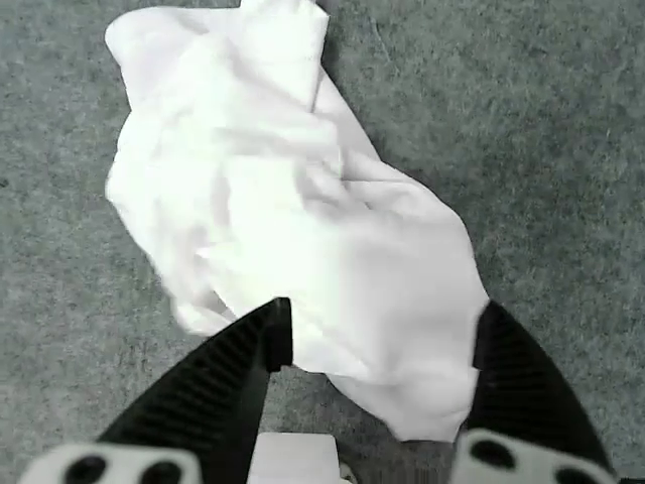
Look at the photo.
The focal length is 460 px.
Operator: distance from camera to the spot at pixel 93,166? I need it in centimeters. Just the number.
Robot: 26.5
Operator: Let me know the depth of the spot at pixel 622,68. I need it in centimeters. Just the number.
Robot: 25.6
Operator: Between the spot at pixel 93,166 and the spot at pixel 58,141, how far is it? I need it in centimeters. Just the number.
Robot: 2.4
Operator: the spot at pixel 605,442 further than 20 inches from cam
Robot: nope
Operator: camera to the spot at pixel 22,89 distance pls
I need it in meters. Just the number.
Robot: 0.263
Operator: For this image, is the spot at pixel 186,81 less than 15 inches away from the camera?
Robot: yep
